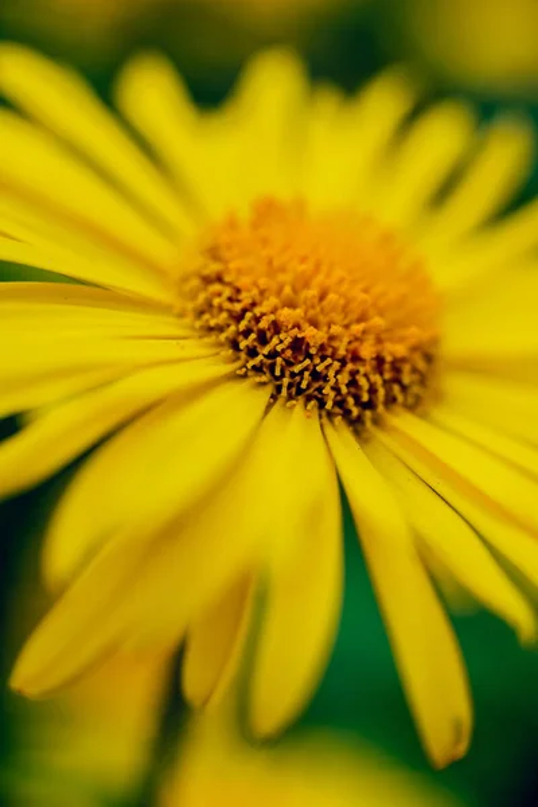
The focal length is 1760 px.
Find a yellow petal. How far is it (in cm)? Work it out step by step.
Location: (408, 608)
Endpoints: (346, 428), (459, 756)
Size in pixels = √((459 - 346)² + (756 - 428)²) = 347 px
True size ≈ 2.0 cm
Distance from the camera = focal length × true size / size in pixels = 1760 × 2.0 / 347 = 10.1 cm
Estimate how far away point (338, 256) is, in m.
0.123
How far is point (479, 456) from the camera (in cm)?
11.7
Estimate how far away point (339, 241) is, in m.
0.126
